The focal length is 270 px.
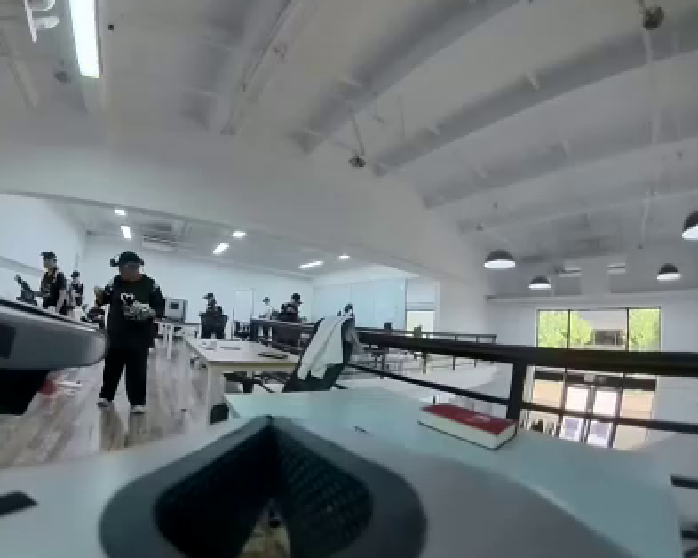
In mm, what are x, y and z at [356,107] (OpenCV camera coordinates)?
(159, -1967, 2859)

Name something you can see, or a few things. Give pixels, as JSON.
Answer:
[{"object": "table", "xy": [558, 487]}]

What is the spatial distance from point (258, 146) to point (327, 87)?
125.1 cm

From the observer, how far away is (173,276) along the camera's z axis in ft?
14.133

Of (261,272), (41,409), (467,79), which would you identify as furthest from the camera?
(261,272)

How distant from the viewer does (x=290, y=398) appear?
97.5 cm

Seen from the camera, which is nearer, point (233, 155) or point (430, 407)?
point (430, 407)

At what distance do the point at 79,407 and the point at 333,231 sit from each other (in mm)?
3891

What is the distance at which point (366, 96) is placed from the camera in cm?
275.6

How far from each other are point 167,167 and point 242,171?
95.8cm

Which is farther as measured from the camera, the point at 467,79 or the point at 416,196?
the point at 416,196

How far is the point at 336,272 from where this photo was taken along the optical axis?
17.201 feet

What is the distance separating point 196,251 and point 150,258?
90.0 cm

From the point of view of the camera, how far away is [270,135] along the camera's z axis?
3449 millimetres

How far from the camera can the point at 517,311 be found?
6039 millimetres

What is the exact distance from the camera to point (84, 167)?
6.470 feet

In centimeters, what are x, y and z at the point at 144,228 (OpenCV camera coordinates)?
(-382.5, -102.8, 410.4)

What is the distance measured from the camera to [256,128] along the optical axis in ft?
10.548
